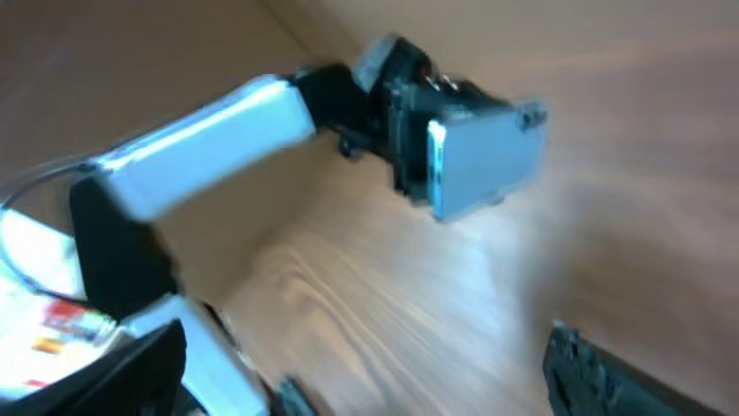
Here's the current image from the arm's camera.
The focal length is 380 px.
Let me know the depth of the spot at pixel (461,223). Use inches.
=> 23.8 in.
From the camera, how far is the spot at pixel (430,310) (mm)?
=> 551 mm.
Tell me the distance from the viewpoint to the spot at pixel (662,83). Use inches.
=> 20.0 in.
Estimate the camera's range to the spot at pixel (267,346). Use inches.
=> 29.9 in.
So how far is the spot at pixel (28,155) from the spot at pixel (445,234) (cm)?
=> 84.1 cm.
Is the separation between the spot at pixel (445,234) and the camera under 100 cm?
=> Yes.
